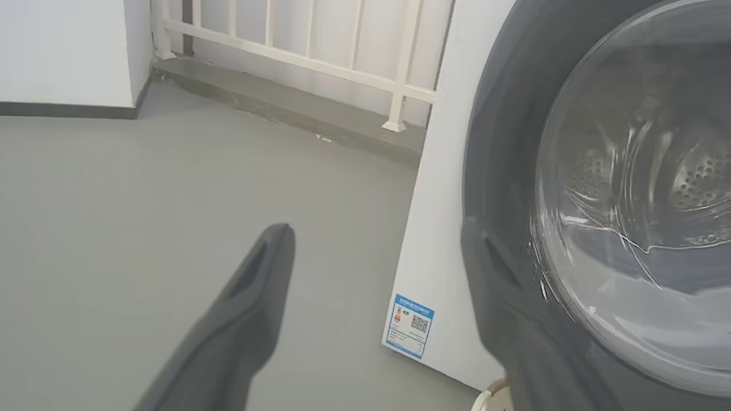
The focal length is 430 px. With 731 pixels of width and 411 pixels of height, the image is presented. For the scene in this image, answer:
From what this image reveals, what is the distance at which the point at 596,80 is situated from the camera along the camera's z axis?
462 mm

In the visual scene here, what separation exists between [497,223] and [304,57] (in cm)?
139.7

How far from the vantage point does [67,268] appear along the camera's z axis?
851 mm

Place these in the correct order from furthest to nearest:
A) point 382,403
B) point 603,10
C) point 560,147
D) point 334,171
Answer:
point 334,171 → point 382,403 → point 560,147 → point 603,10

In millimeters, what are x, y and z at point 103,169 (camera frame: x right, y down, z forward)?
(-716, -100, 1212)

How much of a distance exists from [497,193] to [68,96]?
154.0cm

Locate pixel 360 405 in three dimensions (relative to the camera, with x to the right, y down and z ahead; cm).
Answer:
(-0.6, 30.1, 66.3)

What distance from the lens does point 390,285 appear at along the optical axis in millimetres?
928

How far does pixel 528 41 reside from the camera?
442 millimetres

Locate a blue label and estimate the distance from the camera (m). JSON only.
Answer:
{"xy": [410, 324], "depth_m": 0.700}

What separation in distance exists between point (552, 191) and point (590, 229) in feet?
0.231

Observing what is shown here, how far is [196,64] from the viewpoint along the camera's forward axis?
202.2 centimetres

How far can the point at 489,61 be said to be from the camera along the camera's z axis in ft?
1.544

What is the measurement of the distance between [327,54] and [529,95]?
1326 millimetres

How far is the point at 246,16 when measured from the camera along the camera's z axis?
5.810 ft

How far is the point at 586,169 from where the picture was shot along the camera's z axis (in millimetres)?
516

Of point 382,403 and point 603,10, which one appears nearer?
point 603,10

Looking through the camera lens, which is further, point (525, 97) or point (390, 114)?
point (390, 114)
